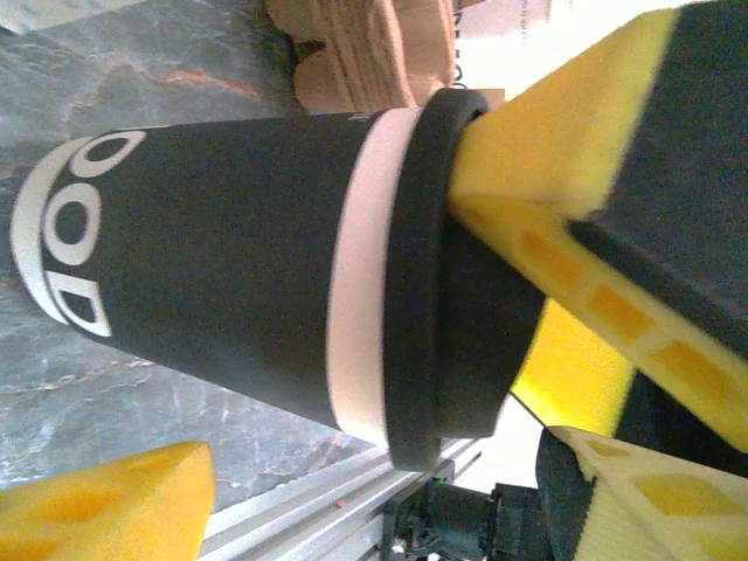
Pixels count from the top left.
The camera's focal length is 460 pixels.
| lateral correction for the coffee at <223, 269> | Left: 2.8 centimetres. |
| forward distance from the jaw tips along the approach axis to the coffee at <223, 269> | 0.8 centimetres. |
